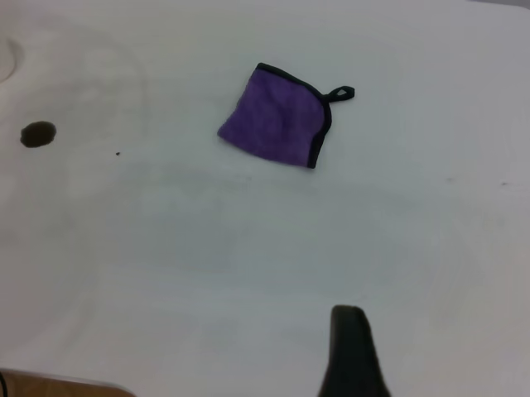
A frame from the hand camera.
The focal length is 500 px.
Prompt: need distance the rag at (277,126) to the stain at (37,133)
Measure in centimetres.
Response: 28.0

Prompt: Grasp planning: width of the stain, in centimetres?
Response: 4.0

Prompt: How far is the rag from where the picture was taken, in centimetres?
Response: 58.9

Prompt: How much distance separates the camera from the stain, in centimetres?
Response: 59.2

